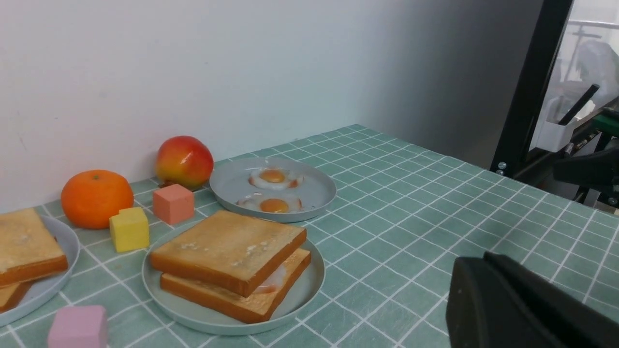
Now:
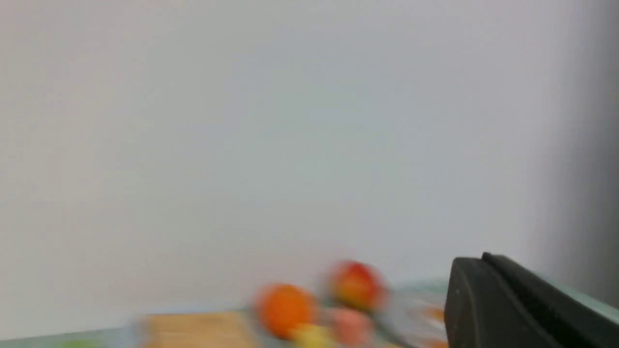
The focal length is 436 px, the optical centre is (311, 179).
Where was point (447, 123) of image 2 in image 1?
out of view
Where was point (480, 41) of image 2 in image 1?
out of view
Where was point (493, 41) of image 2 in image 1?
out of view
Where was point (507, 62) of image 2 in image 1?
out of view
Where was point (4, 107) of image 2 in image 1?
out of view
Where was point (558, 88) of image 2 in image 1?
out of view
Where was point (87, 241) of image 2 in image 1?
out of view
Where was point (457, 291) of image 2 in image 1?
on the gripper
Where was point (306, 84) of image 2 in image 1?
out of view
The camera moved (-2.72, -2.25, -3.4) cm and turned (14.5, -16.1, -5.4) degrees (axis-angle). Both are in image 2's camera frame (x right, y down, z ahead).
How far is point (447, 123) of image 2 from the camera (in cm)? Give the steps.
Same point in image 1: out of view, so can't triangulate
Depth: about 63.8 cm
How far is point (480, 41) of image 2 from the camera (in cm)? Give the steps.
Same point in image 1: out of view, so can't triangulate
Depth: about 63.0 cm
